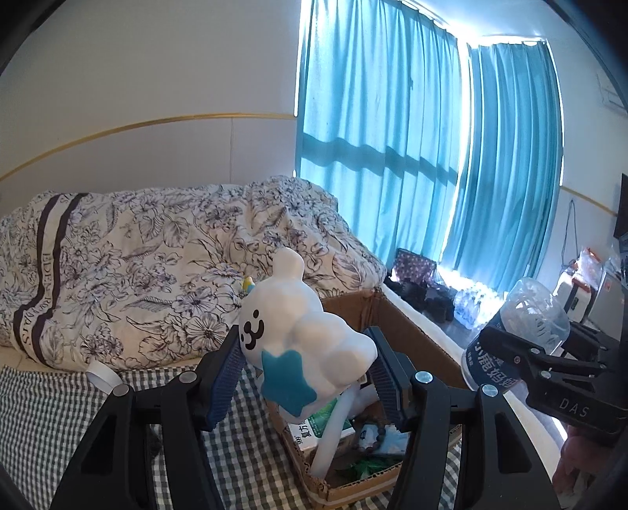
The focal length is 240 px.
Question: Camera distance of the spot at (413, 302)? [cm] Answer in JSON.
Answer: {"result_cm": 161}

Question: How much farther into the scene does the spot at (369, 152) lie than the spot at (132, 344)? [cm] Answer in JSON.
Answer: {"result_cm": 97}

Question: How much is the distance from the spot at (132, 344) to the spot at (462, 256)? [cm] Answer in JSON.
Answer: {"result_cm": 238}

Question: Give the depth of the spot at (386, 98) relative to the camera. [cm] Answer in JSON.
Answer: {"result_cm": 121}

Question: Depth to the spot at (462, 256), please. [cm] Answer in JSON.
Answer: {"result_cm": 190}

